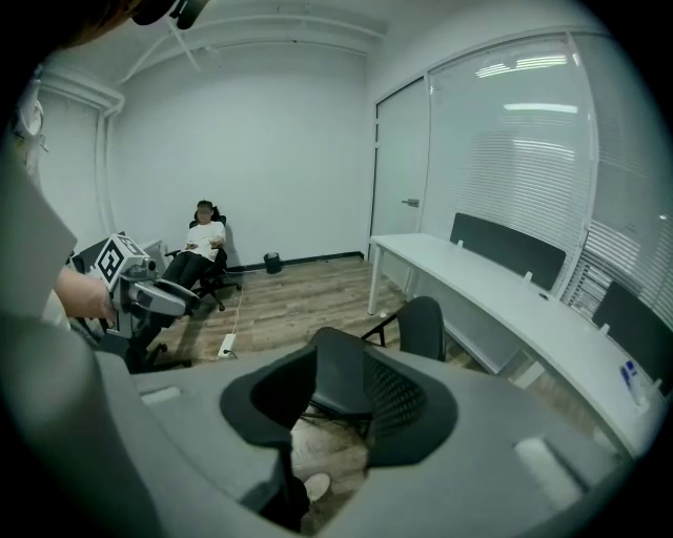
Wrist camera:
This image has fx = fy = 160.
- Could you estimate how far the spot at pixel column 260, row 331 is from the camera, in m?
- Its depth is about 1.256 meters.
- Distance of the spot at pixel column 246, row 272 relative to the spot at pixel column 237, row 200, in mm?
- Somewhere around 1034 millimeters.
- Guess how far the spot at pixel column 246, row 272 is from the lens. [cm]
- Close to 217.3 centimeters.
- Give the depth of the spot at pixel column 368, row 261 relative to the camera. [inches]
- Somewhere near 100.0 inches.
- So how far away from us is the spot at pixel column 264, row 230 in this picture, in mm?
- 2047 millimeters or so.
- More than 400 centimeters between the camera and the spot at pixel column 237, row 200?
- No.
